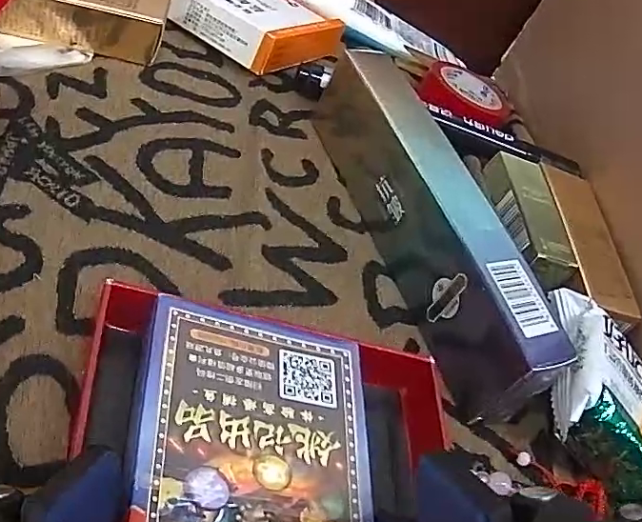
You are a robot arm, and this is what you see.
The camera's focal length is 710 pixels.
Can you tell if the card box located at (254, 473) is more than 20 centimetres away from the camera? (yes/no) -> no
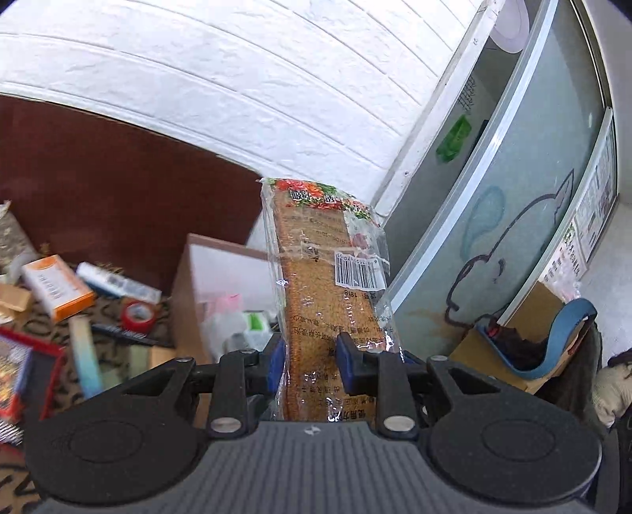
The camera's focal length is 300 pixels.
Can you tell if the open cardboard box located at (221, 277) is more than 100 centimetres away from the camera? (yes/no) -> no
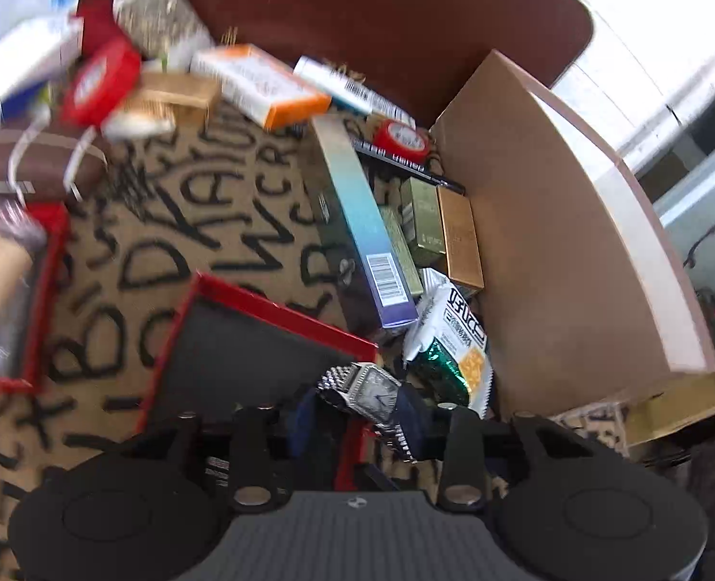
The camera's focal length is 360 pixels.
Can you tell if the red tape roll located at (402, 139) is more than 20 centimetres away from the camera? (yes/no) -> yes
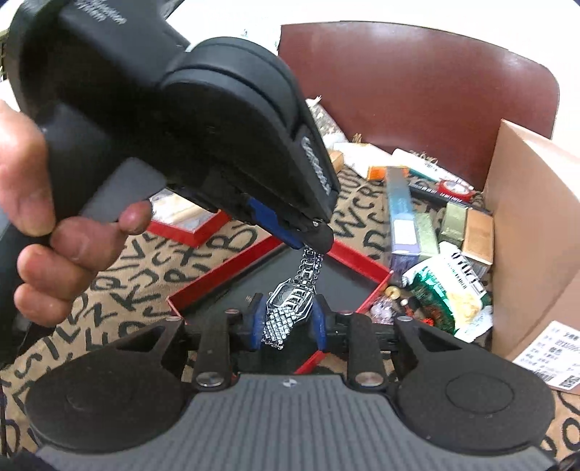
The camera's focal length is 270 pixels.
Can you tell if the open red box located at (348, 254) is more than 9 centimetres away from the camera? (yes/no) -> yes
